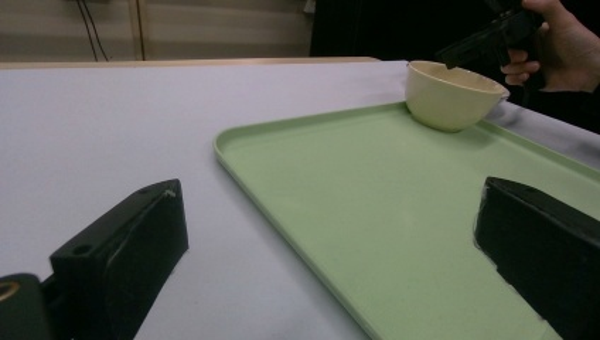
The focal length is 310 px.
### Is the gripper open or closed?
Open.

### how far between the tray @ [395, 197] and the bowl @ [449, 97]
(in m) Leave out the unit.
0.168

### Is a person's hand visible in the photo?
Yes, at the upper right.

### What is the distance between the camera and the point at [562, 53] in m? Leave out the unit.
0.382

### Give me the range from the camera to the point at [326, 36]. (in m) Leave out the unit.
1.290

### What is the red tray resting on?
The tray is green, not red; it's on a white tabletop.

